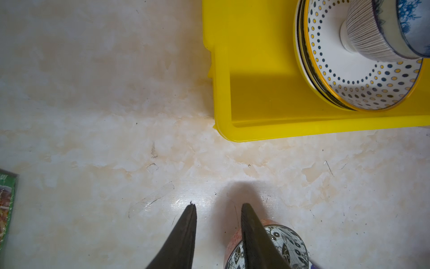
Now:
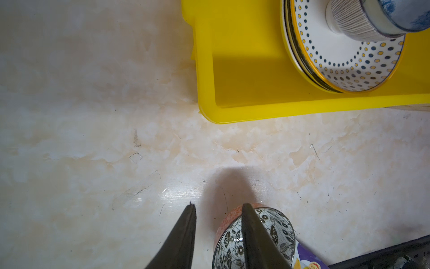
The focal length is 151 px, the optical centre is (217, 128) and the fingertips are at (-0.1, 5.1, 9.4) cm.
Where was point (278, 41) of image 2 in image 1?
[290, 59]
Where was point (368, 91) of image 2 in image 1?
[385, 109]
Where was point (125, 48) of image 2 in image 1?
[147, 67]
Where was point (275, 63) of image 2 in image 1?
[288, 80]
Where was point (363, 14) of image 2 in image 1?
[379, 34]
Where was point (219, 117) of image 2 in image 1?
[234, 135]
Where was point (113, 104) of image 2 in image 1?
[135, 117]
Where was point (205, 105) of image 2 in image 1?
[221, 123]
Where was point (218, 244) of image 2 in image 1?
[229, 260]
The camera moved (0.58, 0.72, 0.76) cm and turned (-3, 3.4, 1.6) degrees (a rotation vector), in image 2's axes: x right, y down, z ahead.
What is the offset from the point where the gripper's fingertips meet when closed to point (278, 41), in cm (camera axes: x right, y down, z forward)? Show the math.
Match in image 1: (290, 59)
Lens distortion: small
Without the rotation = (290, 59) rotated by (3, -3.4, -1.6) degrees = (279, 49)
Parallax in y = 49 − 41 = 8 px, too small to triangulate
Depth by eye ≈ 22.9 cm
Right of the camera ≈ 9.2 cm
Down from the camera ≈ -12.3 cm
Offset = (right, down, depth) − fingertips = (9.2, -12.3, 22.9) − (-0.1, 5.1, 9.4) = (9.3, -17.4, 13.5) cm
Is that point where the fingertips would close? no
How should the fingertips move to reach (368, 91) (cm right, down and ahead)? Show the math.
Match in image 1: (385, 109)
Lens distortion: small
Without the rotation = (385, 109) rotated by (3, -3.4, -1.6) degrees = (367, 98)
Parallax in y = 98 − 91 = 7 px, too small to triangulate
Depth by eye ≈ 20.4 cm
Right of the camera ≈ 20.5 cm
Down from the camera ≈ -4.7 cm
Offset = (right, down, depth) − fingertips = (20.5, -4.7, 20.4) − (-0.1, 5.1, 9.4) = (20.6, -9.8, 11.0) cm
Is that point where the fingertips would close? no
